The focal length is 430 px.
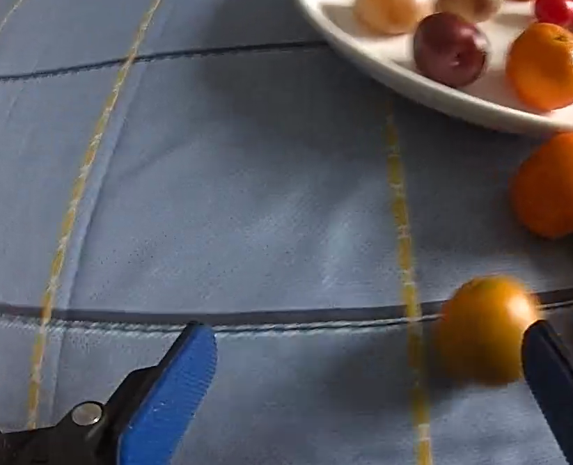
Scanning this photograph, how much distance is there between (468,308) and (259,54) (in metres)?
0.19

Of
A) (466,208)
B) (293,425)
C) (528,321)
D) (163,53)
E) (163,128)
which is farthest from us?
(163,53)

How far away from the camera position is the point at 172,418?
0.09m

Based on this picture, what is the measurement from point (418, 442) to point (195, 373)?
0.08 m

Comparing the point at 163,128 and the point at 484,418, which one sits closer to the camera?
the point at 484,418

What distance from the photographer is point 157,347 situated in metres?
0.16

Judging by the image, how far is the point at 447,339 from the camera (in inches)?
5.14

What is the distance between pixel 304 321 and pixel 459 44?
0.14m

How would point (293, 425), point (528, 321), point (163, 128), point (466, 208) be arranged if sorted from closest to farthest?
point (528, 321)
point (293, 425)
point (466, 208)
point (163, 128)

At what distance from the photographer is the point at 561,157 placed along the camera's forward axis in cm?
13.8

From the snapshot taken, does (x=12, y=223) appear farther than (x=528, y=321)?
Yes

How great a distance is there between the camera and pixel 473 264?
165 millimetres

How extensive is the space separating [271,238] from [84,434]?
0.12 m

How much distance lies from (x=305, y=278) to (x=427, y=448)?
80 millimetres

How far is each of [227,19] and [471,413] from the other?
0.27 metres

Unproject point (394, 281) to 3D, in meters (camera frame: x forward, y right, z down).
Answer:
(0.165, 0.042, 0.020)

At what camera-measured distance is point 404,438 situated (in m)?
0.14

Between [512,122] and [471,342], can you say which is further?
[512,122]

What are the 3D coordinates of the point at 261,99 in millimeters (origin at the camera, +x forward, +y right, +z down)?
(219, -15, -69)

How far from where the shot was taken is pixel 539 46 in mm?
165

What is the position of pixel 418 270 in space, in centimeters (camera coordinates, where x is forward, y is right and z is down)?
(16.6, 5.3, 1.6)

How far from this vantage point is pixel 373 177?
0.621 feet

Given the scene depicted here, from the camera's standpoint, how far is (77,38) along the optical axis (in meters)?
0.27
